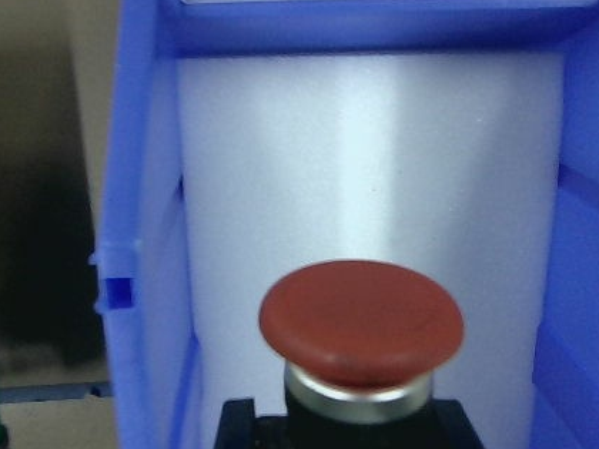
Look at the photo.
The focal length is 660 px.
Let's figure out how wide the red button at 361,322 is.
42 millimeters
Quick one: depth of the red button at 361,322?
135 millimeters
